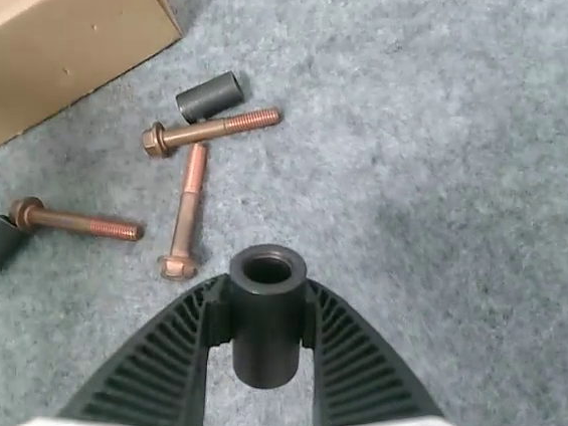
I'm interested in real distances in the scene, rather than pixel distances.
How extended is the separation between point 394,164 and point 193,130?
0.362ft

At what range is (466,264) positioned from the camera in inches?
8.28

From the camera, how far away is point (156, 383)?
0.088 meters

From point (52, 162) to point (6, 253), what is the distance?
0.060m

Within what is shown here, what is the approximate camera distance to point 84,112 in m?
0.285

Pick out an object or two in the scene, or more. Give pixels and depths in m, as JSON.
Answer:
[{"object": "upright black sleeve", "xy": [266, 321], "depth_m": 0.113}]

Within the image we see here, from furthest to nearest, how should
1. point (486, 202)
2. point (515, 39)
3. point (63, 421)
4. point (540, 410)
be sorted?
point (515, 39), point (486, 202), point (540, 410), point (63, 421)

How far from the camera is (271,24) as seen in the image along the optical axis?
0.275 meters

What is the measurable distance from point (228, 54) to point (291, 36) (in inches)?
1.53

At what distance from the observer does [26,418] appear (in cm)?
23.4

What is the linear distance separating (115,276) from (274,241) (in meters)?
0.090

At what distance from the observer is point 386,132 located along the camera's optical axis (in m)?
0.238

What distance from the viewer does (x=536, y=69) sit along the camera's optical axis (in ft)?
0.756

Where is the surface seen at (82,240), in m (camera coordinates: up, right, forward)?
(-0.016, -0.113, 0.258)

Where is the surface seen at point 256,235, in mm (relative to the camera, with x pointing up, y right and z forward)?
(-12, -14, 237)

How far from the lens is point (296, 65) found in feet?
0.860

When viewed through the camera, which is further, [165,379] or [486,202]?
[486,202]

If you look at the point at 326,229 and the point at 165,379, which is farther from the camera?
the point at 326,229
